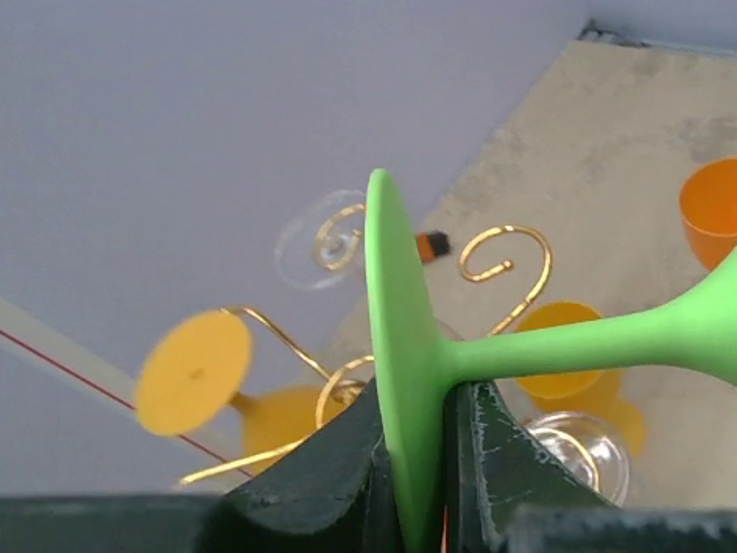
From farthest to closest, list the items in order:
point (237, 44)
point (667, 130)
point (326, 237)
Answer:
point (667, 130)
point (237, 44)
point (326, 237)

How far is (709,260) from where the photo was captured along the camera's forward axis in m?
0.52

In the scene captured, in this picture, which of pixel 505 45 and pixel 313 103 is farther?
pixel 505 45

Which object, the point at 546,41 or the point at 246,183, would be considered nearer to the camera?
the point at 246,183

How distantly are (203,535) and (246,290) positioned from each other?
0.72m

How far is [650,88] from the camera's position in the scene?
84.0cm

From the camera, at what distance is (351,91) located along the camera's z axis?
29.63 inches

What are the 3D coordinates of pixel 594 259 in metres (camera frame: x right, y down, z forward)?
(0.254, -0.019, 0.725)

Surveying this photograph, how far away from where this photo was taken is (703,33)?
2.839 ft

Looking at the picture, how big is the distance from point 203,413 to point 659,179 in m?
0.60

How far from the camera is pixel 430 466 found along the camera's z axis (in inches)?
4.16

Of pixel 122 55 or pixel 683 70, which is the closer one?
pixel 122 55

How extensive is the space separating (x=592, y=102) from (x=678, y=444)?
50.1cm

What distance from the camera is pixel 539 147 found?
34.29 inches

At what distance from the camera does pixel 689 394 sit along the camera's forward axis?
1.919ft

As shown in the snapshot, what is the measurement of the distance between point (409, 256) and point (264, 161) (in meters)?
0.62

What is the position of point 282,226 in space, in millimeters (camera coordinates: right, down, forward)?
(-90, -55, 754)

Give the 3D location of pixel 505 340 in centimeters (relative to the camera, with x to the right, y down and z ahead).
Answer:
(2.5, 1.2, 12.2)

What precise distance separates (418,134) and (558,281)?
0.26 m

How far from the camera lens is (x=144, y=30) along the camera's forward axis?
1.964 ft

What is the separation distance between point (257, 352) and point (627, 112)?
1.809ft

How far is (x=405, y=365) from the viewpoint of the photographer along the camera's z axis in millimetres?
104

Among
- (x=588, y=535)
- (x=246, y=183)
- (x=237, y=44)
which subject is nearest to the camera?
(x=588, y=535)
